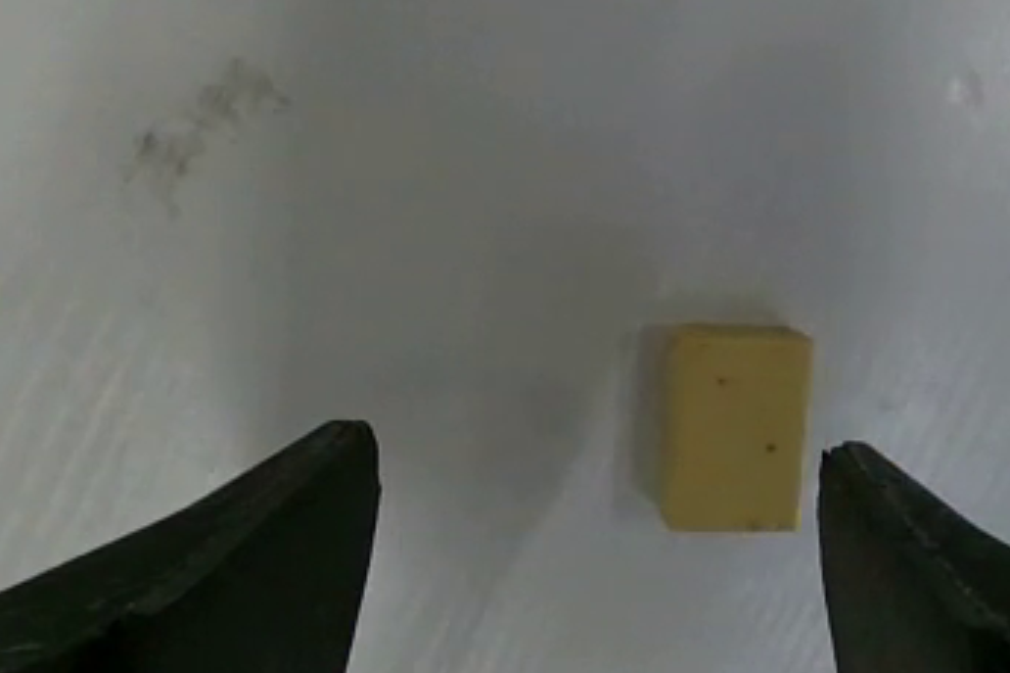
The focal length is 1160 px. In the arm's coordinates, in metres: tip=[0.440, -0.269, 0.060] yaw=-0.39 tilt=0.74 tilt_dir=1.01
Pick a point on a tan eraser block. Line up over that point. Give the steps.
Tan eraser block: at (738, 380)
Where the gripper would land: (562, 392)
Error right in the picture ~ 0.027 m
Error up in the picture ~ 0.003 m
Picture right, in the arm's axes = (cos(yaw), sin(yaw)) = (cos(-0.39), sin(-0.39)) = (0.925, -0.380)
Picture up, in the arm's axes = (-sin(yaw), cos(yaw)) = (0.380, 0.925)
Move = error right * picture right + error up * picture up = 0.027 * (0.925, -0.380) + 0.003 * (0.380, 0.925) = (0.026, -0.007) m
New position = tip + move = (0.440, -0.269) + (0.026, -0.007) = (0.466, -0.276) m
Length of the move = sqrt(0.026**2 + (-0.007)**2) = 0.027 m
Already lined up (within 0.02 m)? 0.027 >= 0.02, so no
